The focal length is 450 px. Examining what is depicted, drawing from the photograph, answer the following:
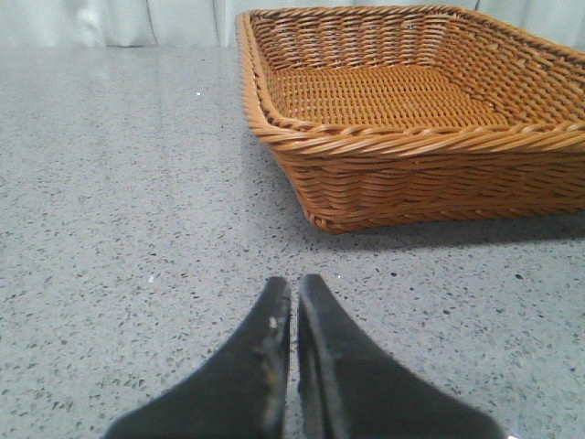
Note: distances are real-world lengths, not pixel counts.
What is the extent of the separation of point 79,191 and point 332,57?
0.969 feet

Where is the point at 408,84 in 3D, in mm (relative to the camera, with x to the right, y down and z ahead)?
(109, -111, 430)

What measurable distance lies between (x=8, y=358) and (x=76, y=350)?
0.024 m

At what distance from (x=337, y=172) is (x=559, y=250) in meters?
0.129

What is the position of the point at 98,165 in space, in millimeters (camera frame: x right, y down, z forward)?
(-132, -25, 308)

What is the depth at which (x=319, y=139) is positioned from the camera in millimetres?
185

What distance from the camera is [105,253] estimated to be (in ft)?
0.743

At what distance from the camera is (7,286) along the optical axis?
20.6 centimetres

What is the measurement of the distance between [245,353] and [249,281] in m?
0.139

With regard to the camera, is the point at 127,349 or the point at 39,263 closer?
the point at 127,349

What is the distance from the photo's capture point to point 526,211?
246 mm

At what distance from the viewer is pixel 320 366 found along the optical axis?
72 millimetres

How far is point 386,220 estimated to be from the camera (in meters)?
0.233

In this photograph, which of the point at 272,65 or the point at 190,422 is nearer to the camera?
the point at 190,422

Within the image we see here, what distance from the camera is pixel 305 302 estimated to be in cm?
9.5

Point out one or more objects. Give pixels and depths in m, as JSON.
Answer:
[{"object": "bench", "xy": [119, 200], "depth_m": 0.269}, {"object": "brown basket", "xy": [402, 146], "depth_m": 0.185}]

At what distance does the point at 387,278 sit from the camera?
8.42 inches

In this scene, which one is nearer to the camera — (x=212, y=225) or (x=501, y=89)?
(x=212, y=225)
